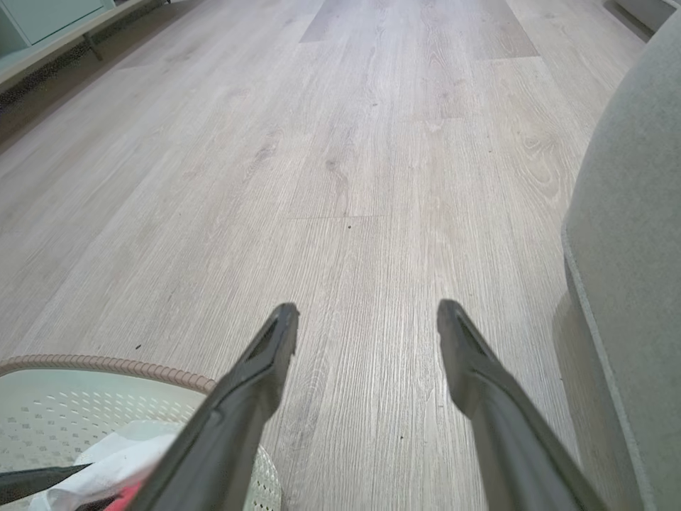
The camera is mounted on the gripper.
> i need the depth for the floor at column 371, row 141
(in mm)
754 mm.
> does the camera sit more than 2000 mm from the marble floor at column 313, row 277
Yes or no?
No marble floor in view.
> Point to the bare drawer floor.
Not visible.
